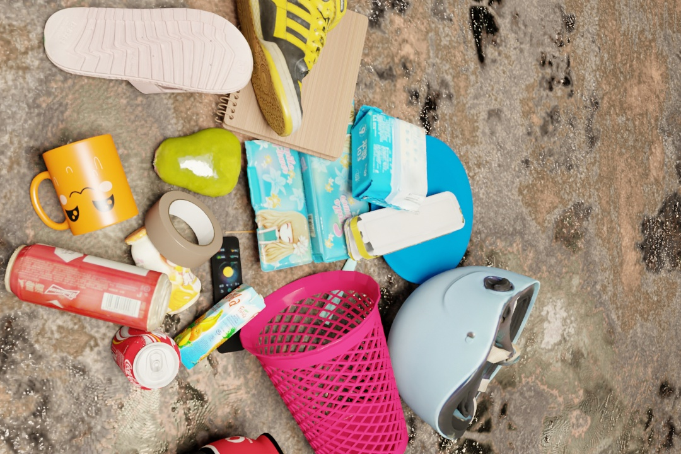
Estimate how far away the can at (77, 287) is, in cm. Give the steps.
Edges: (7, 265), (168, 305)
Actual size parallel to the image plane ≈ 18.3 cm
Size in the image = √((168 - 7)² + (305 - 265)²) = 166 px
Focal length ≈ 580 px
Distance from the camera = focal length × actual size / size in the image = 580 × 18.3 / 166 = 63.9 cm
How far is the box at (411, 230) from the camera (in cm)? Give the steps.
Edges: (346, 242), (460, 208)
Actual size parallel to the image plane ≈ 16.9 cm
Size in the image = √((460 - 346)² + (242 - 208)²) = 119 px
Distance from the camera = focal length × actual size / size in the image = 580 × 16.9 / 119 = 82.4 cm
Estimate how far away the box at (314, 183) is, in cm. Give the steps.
Edges: (263, 140), (282, 269)
Actual size parallel to the image plane ≈ 17.6 cm
Size in the image = √((282 - 263)² + (269 - 140)²) = 130 px
Distance from the camera = focal length × actual size / size in the image = 580 × 17.6 / 130 = 78.5 cm
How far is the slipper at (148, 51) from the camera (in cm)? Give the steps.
Edges: (43, 47), (251, 51)
Actual size parallel to the image plane ≈ 24.7 cm
Size in the image = √((251 - 43)² + (51 - 47)²) = 208 px
Distance from the camera = focal length × actual size / size in the image = 580 × 24.7 / 208 = 68.9 cm
